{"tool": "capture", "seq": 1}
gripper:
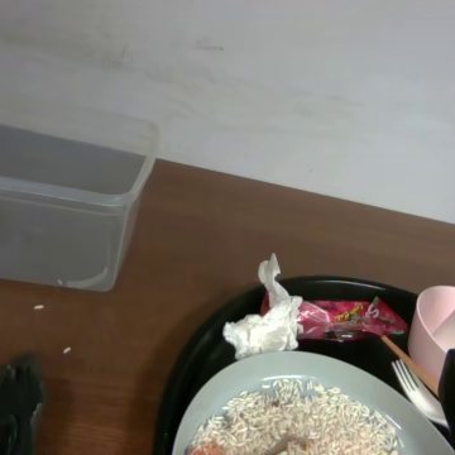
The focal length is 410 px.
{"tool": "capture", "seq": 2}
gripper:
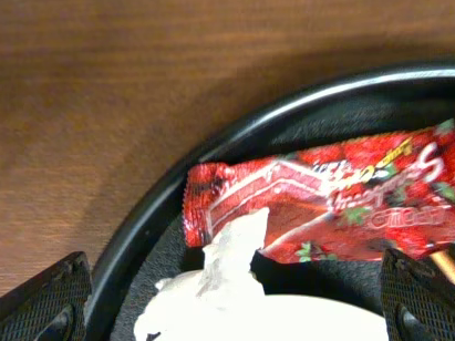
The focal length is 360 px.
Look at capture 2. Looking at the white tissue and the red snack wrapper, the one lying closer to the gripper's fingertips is the white tissue.
